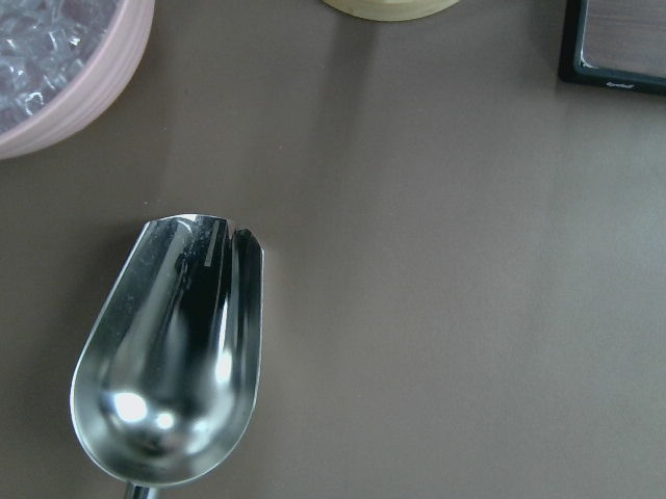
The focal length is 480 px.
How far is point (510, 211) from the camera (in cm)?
29.8
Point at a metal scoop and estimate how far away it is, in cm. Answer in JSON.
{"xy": [172, 352], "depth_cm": 27.1}
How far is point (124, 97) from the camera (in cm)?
29.5
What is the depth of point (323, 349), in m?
0.30
